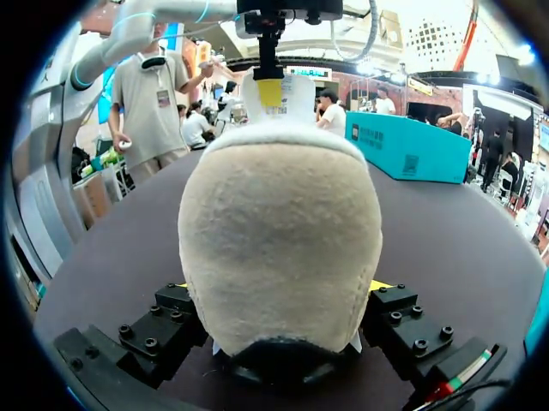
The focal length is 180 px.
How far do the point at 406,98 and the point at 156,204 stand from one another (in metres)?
6.443

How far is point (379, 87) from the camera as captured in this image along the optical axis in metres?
4.142

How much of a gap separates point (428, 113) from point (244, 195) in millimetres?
6281

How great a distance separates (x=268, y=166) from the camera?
0.049 metres

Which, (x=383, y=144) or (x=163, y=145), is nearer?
(x=383, y=144)

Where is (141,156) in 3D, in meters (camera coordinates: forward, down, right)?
(0.662, -0.274, -0.730)

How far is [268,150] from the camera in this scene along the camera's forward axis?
5.0cm

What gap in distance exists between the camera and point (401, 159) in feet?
1.056

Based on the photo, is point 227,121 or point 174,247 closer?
point 174,247

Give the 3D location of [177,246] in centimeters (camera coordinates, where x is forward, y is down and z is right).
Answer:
(17.8, 4.1, -12.6)

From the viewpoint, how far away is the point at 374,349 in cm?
8.4

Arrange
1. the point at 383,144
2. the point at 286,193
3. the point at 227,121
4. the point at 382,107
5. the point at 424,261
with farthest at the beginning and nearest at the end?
the point at 382,107
the point at 227,121
the point at 383,144
the point at 424,261
the point at 286,193

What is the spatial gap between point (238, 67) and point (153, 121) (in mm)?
6172

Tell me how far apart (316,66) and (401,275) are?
6634 millimetres

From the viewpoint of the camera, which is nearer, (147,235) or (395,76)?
(147,235)

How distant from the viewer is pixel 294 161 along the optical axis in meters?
0.049

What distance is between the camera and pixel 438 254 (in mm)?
150

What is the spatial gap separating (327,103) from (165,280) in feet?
8.517

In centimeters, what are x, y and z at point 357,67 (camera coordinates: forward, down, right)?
(424.0, -476.3, 233.0)

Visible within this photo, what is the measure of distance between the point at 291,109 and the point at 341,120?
7.451ft

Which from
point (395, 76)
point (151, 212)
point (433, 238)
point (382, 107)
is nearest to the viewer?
point (433, 238)

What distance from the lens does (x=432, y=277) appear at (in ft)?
0.412

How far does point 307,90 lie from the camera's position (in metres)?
0.185
